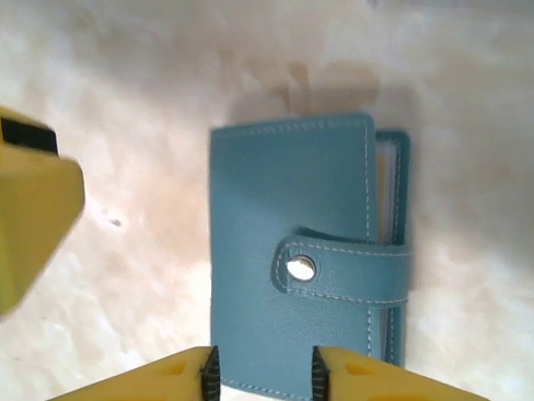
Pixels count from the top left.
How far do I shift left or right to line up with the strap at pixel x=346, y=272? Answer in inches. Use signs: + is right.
1.1
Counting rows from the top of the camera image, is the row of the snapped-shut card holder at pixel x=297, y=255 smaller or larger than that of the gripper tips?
smaller
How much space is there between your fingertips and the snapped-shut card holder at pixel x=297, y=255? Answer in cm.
6.1
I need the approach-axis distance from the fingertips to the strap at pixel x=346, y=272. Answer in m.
0.053
